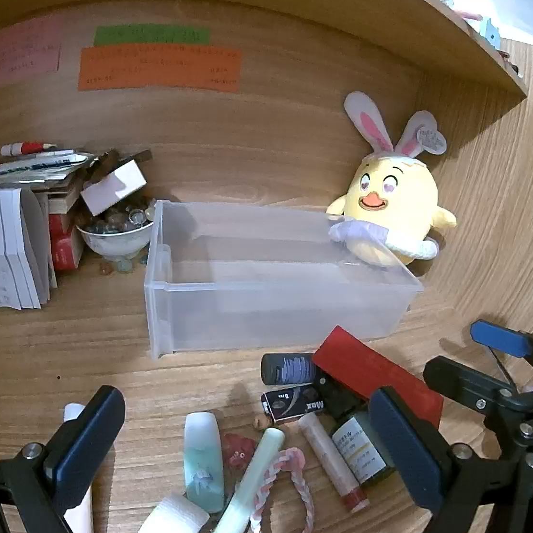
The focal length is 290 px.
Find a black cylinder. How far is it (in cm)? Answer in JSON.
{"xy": [288, 369], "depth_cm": 22.2}
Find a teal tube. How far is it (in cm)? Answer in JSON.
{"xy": [204, 462], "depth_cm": 16.6}
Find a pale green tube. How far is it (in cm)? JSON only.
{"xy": [243, 503], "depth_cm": 14.5}
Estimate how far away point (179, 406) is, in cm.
21.0
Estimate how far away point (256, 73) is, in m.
0.303
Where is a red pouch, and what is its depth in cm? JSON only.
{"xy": [379, 371], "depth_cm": 22.3}
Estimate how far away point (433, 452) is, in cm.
6.3
